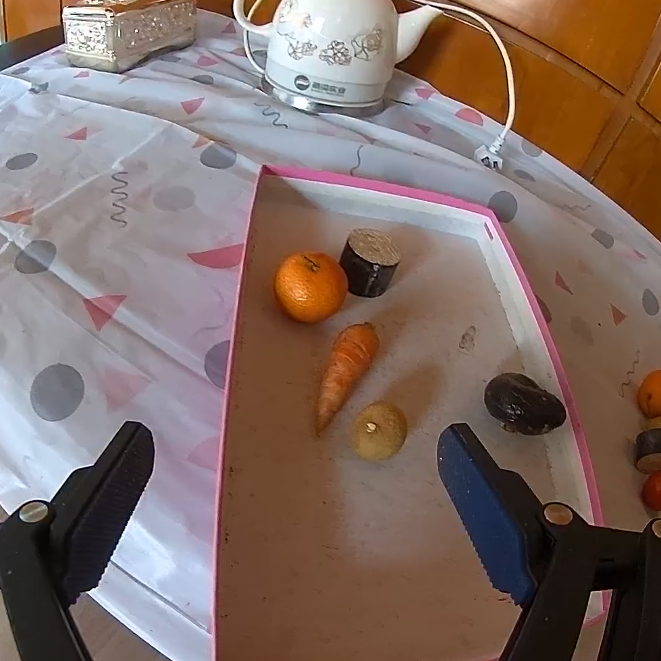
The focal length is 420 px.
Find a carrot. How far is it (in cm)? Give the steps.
Position in the image: (347, 368)
Opposite edges: (315, 418), (369, 323)
Size in pixels = √((369 − 315)² + (418 − 323)²) = 109 px
Real size ≈ 5.7 cm
Distance from the camera = focal length × real size ÷ size in pixels = 420 × 5.7 ÷ 109 = 22.0 cm
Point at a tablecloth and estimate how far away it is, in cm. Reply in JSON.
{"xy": [28, 219], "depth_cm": 25.3}
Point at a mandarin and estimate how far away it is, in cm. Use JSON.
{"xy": [310, 286], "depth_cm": 21.3}
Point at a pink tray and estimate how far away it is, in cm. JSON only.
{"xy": [422, 528], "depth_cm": 17.1}
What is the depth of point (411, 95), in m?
0.480
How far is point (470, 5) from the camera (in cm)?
38.5
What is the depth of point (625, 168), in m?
0.399
